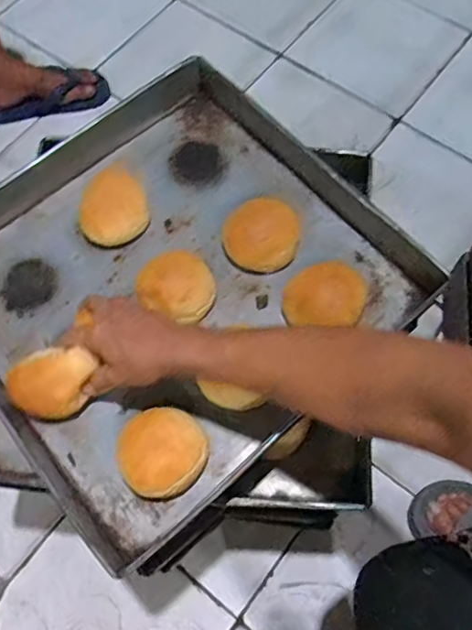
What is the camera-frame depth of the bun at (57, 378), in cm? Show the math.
Edges: (5, 376), (91, 376)
True span parallel to the image plane ≈ 9.1 cm
Apparent span = 91 − 5 = 86 px
Focal length ≈ 550 px
Depth = focal length × true span ÷ apparent span = 550 × 9.1 ÷ 86 = 58.2 cm
